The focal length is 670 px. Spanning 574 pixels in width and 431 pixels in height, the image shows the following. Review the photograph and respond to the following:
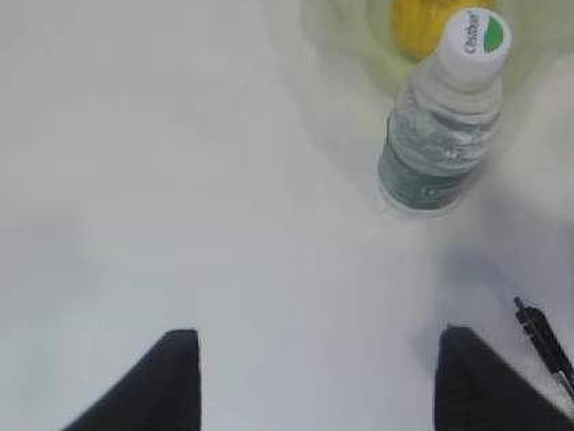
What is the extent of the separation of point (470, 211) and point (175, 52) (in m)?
0.252

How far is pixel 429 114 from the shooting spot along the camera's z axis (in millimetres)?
350

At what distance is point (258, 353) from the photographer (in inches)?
17.01

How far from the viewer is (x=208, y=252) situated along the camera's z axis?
45.8cm

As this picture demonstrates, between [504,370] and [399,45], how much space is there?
17.02 inches

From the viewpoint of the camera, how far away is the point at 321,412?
1.371ft

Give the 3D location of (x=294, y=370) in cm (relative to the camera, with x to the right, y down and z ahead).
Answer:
(0.5, 9.8, 42.8)

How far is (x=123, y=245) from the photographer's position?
1.514 ft

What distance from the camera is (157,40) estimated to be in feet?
1.714

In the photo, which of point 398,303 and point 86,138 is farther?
point 86,138

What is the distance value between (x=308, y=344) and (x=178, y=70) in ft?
0.753

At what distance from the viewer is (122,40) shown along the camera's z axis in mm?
523

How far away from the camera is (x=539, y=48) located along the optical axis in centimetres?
46.9

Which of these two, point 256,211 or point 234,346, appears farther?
point 256,211

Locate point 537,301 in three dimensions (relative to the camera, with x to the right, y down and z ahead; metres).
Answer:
(0.165, 0.057, 0.440)

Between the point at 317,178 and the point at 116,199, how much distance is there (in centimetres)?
14.1

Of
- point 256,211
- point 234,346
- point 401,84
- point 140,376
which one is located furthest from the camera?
point 401,84

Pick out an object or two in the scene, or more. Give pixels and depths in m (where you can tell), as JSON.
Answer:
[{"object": "pear", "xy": [429, 2], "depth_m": 0.457}, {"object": "water bottle", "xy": [443, 119]}]
